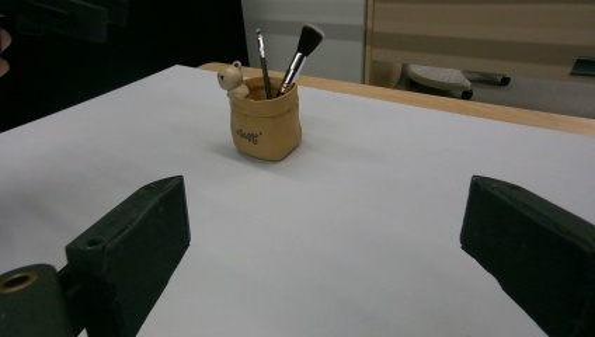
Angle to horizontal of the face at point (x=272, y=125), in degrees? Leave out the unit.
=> 88
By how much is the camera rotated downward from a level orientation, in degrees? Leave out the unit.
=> 36
